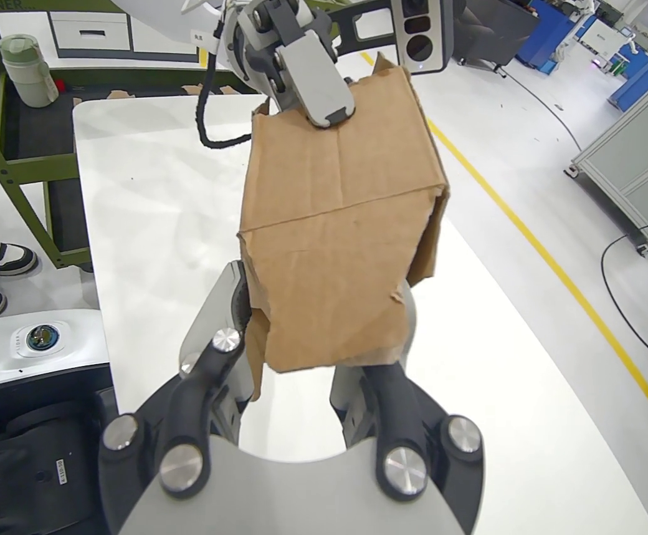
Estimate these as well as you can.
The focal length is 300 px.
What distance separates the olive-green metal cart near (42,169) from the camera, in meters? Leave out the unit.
0.523

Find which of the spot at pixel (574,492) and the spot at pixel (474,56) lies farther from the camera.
spot at pixel (474,56)

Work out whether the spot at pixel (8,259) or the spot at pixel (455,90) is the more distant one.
spot at pixel (455,90)

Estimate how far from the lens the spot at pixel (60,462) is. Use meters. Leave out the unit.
0.470

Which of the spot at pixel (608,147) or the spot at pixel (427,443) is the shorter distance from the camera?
spot at pixel (427,443)

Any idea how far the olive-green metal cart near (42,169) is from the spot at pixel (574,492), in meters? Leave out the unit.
1.033

